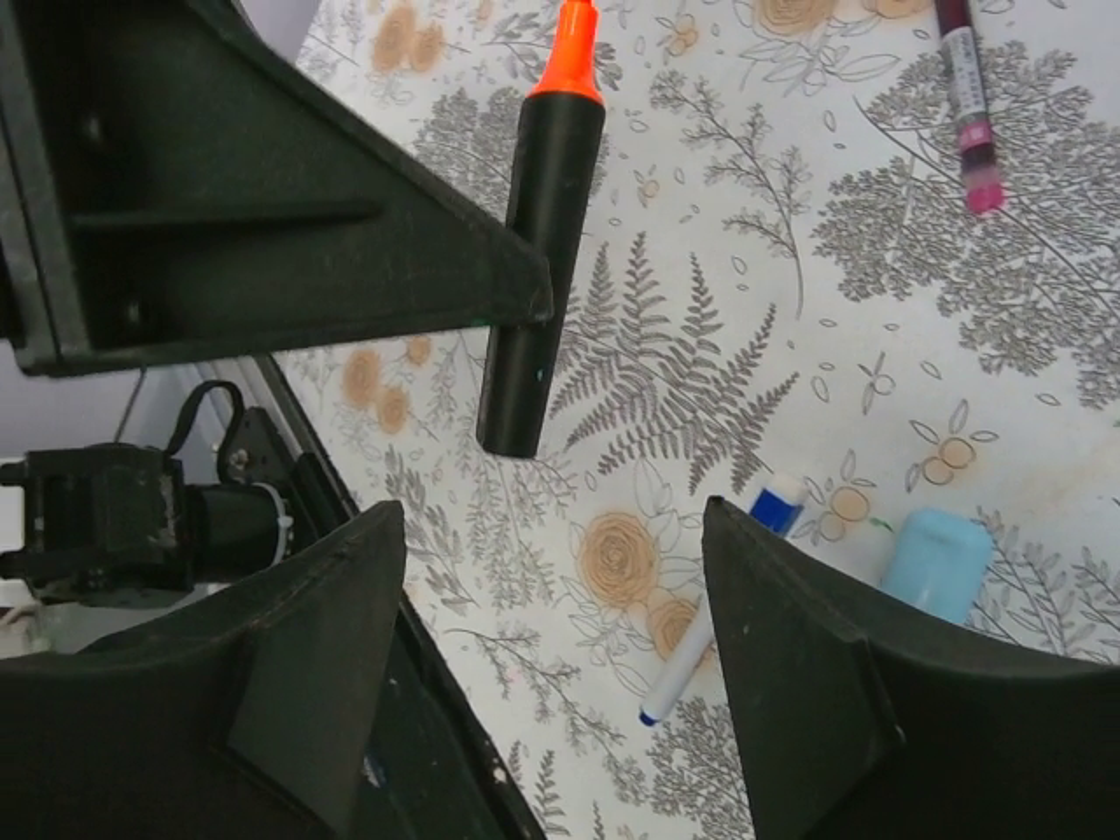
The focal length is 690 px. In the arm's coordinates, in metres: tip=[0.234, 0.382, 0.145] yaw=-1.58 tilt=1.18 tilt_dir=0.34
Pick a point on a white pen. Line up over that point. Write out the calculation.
White pen: pixel (779, 503)
Going straight down, the gripper lands at: (785, 530)
Gap right in the picture ~ 0.003 m
Gap up in the picture ~ 0.009 m
Picture right, in the arm's axes = (cos(yaw), sin(yaw)) = (cos(-1.58), sin(-1.58)) = (-0.009, -1.000)
Picture up, in the arm's axes = (-sin(yaw), cos(yaw)) = (1.000, -0.009)
Move = gap right * picture right + gap up * picture up = 0.003 * (-0.009, -1.000) + 0.009 * (1.000, -0.009) = (0.009, -0.003) m
Target = tip + move = (0.234, 0.382) + (0.009, -0.003) = (0.243, 0.379) m
Distance to move = sqrt(0.009**2 + (-0.003)**2) = 0.009 m
Lined up already (within 0.02 m)? 0.009 < 0.02, so yes
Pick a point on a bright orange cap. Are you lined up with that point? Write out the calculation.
Bright orange cap: pixel (569, 70)
Going straight down, the gripper lands at: (785, 530)
Gap right in the picture ~ 0.022 m, after correcting for the viewing angle (in raw pixels, the point is left of the landing spot)
Gap up in the picture ~ 0.085 m
Picture right, in the arm's axes = (cos(yaw), sin(yaw)) = (cos(-1.58), sin(-1.58)) = (-0.009, -1.000)
Picture up, in the arm's axes = (-sin(yaw), cos(yaw)) = (1.000, -0.009)
Move = gap right * picture right + gap up * picture up = 0.022 * (-0.009, -1.000) + 0.085 * (1.000, -0.009) = (0.085, -0.023) m
Target = tip + move = (0.234, 0.382) + (0.085, -0.023) = (0.319, 0.359) m
Distance to move = sqrt(0.085**2 + (-0.023)**2) = 0.088 m
Lined up (within 0.02 m)? 0.088 >= 0.02, so no
